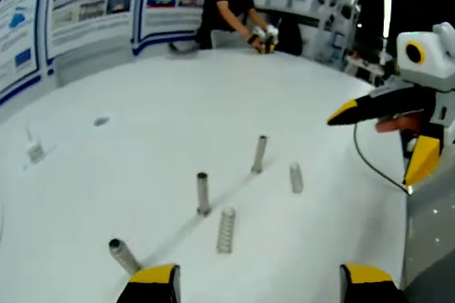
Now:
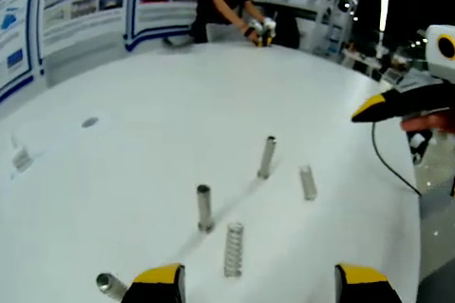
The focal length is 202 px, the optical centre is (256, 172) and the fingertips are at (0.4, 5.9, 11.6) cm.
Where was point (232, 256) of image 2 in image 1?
[225, 236]
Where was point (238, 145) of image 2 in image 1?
[236, 144]
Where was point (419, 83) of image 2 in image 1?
[390, 88]
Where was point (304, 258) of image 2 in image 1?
[289, 243]
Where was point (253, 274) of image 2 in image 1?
[242, 252]
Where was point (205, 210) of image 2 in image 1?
[203, 195]
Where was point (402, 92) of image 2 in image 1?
[373, 97]
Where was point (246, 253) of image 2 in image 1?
[237, 234]
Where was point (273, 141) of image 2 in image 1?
[264, 139]
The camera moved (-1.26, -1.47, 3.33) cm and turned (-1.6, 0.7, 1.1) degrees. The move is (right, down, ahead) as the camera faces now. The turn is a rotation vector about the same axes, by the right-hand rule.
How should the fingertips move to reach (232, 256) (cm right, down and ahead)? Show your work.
Same point in image 1: (225, 236)
Lens distortion: too large to triangulate
Depth by eye ≈ 17.7 cm
Right of the camera ≈ -2.3 cm
Down from the camera ≈ 7.8 cm
From the fingertips = (right, down, depth) - fingertips = (-2.3, 7.8, 17.7) - (0.4, 5.9, 11.6) = (-2.7, 1.9, 6.1) cm
Between the fingers? no
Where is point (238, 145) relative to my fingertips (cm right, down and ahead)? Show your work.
Same point in image 1: (236, 144)
Lens distortion: small
Corrected for the turn = (236, 144) rotated by (1.6, -0.7, -1.1) degrees = (233, 139)
Shift in y = 139 - 145 = -6 px, too small to triangulate
Depth by eye ≈ 30.5 cm
Right of the camera = (x - centre x) · depth / focal length = (238 - 256) · 30.5 / 202 = -2.7 cm
Down from the camera = (y - centre y) · depth / focal length = (145 - 172) · 30.5 / 202 = -4.1 cm
From the fingertips = (right, down, depth) - fingertips = (-2.7, -4.1, 30.5) - (0.4, 5.9, 11.6) = (-3.1, -10.0, 18.9) cm
Between the fingers? no
